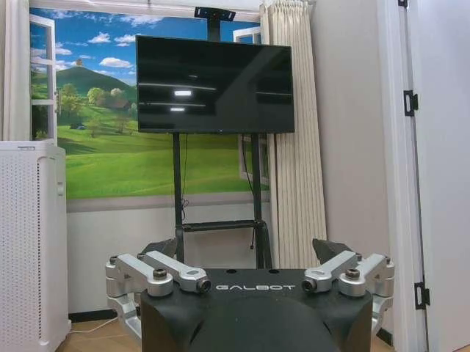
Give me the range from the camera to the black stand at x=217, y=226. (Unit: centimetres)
167.3cm
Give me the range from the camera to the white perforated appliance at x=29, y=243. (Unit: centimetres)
127.8cm
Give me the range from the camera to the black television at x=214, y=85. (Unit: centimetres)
172.0cm
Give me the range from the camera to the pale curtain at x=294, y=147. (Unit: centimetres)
192.4cm
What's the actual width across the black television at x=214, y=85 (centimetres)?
54.9cm
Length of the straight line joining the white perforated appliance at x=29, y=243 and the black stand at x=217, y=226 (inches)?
36.1in
